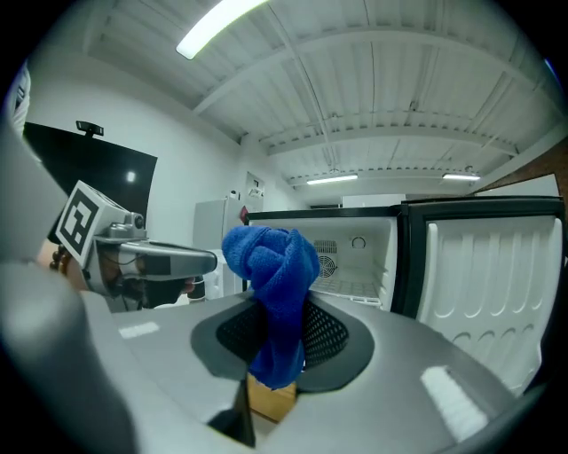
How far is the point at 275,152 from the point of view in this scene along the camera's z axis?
253.1 centimetres

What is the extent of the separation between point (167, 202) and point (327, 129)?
2547 mm

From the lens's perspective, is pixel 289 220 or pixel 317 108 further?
pixel 317 108

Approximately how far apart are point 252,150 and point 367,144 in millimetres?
2198

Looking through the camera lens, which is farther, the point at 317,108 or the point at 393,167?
the point at 393,167

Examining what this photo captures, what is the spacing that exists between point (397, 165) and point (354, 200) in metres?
1.611

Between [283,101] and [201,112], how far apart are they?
45.75 inches

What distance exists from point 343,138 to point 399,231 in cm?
236.4

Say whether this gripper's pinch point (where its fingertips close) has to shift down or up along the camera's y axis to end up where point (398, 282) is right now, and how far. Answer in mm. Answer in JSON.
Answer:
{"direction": "down", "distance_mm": 53}

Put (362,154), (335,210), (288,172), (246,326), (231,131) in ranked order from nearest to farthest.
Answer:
(246,326) < (335,210) < (231,131) < (362,154) < (288,172)

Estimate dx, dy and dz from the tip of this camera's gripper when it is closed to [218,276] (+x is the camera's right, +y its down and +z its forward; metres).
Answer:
(-0.329, 0.206, 0.492)

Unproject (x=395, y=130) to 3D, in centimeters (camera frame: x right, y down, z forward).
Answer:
(173.1, -148.9, 152.4)

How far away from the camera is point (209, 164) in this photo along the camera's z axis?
5.429 feet

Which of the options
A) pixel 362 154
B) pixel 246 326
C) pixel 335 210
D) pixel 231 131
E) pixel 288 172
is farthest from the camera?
pixel 288 172

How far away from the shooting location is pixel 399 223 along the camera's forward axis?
0.200 m

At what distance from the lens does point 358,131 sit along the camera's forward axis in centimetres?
179.8

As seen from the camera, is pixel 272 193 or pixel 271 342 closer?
pixel 271 342

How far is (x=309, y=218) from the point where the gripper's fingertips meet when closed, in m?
0.232

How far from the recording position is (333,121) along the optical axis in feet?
5.705

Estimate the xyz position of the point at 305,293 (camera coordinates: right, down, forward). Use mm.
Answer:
(14, 50, 90)

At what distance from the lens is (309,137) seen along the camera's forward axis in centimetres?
219.5

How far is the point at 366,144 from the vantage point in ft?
6.968

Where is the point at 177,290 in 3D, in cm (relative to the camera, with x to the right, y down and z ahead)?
(-13.6, 8.3, 13.0)

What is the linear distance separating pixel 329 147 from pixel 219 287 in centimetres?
274.1

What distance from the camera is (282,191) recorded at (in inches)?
146.21

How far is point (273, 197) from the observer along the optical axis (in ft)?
9.382

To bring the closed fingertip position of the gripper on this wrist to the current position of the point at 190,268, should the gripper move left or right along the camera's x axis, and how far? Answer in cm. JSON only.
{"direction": "left", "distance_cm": 9.6}
